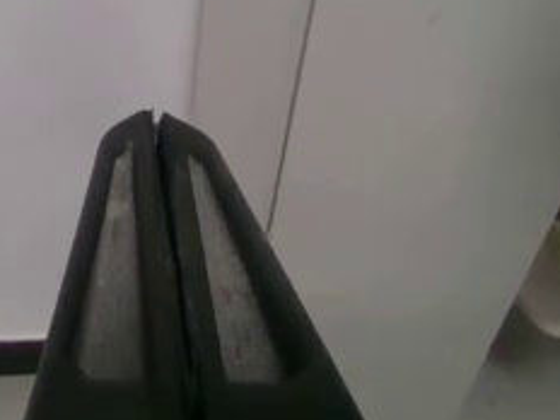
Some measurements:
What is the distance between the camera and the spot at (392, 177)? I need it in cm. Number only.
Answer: 61.8
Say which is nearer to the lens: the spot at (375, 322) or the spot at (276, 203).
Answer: spot at (276, 203)
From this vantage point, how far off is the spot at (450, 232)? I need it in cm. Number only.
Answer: 68.5
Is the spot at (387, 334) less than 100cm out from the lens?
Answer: Yep
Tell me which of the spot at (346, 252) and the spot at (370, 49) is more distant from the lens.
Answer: spot at (346, 252)
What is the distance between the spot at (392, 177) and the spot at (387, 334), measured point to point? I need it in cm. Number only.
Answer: 20.1
